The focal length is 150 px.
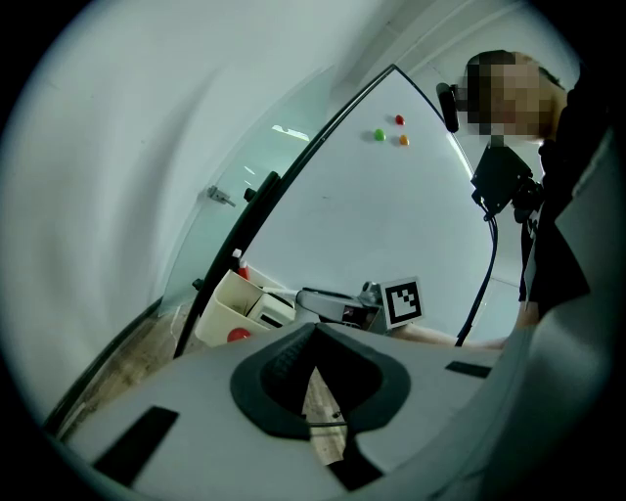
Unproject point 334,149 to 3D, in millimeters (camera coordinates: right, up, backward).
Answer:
(45, 241, -311)

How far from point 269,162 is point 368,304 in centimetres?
96.2

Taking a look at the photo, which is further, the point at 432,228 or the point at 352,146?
the point at 432,228

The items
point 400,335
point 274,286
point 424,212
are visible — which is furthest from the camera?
point 424,212

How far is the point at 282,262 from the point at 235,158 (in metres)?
0.874

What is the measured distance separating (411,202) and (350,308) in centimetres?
37.5

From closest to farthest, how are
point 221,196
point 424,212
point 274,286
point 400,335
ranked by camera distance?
1. point 400,335
2. point 274,286
3. point 424,212
4. point 221,196

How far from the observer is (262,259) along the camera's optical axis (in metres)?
0.315

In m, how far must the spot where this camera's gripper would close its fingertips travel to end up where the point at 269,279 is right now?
0.236

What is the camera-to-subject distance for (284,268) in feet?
1.085

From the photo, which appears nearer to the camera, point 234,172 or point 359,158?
point 359,158

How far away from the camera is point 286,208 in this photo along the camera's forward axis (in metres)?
0.310

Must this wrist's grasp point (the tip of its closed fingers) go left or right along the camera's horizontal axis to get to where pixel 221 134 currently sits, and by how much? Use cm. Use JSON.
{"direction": "left", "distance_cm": 45.7}

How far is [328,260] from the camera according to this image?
1.161ft

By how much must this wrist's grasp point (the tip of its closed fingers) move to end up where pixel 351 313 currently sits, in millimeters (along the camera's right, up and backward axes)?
(48, -44, -101)

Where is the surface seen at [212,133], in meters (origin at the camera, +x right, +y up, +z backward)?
(-0.452, 0.515, -0.472)

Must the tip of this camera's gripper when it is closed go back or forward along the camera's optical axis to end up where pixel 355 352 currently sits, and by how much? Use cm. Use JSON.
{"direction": "back", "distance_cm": 4.8}

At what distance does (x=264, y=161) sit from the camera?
2.704 ft

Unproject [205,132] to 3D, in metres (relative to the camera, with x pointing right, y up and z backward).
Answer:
(-0.453, 0.488, -0.430)

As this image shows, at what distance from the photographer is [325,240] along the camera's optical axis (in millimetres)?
344

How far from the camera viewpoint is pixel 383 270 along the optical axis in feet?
1.310

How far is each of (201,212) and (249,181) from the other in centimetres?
36.4

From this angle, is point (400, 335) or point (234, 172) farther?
point (234, 172)

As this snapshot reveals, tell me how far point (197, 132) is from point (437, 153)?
0.914m

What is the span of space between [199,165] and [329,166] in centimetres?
66.5

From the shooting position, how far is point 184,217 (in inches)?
26.81

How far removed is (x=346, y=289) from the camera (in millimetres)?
379
